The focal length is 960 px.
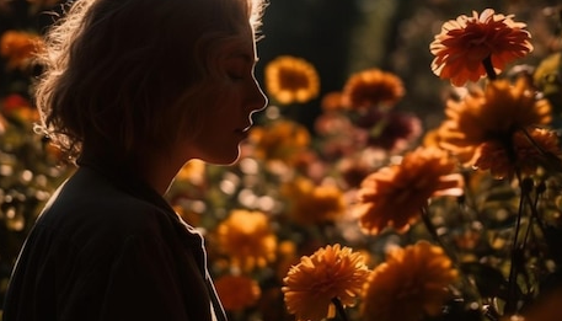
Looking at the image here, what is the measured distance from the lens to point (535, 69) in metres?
2.13

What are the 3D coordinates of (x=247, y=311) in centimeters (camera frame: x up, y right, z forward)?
(-43, -9, 272)

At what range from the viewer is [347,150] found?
4.10 meters

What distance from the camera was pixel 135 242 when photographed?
1290 mm

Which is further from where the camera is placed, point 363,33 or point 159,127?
point 363,33

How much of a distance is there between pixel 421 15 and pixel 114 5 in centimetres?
793

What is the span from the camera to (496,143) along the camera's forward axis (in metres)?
1.36

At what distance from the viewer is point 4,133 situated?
3.10 meters

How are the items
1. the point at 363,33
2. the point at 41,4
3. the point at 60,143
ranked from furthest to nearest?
the point at 363,33 → the point at 41,4 → the point at 60,143

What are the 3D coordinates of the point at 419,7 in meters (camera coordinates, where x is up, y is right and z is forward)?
(1.59, 1.45, 10.05)

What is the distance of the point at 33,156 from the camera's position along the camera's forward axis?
2888 mm

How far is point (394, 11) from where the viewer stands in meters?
14.6

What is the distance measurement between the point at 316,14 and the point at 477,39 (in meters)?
13.6

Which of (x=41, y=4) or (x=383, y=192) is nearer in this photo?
(x=383, y=192)

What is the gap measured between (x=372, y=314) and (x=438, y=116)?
4.59 meters

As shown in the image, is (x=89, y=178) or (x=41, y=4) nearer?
(x=89, y=178)

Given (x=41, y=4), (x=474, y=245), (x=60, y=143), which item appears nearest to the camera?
(x=60, y=143)

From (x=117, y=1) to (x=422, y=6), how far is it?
839 centimetres

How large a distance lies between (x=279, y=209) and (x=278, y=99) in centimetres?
41

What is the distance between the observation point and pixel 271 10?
45.1ft

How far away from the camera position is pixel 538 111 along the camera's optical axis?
1.33 metres

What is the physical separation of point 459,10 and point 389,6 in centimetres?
683

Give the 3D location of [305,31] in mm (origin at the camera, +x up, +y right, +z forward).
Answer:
(1882, 359, 14057)
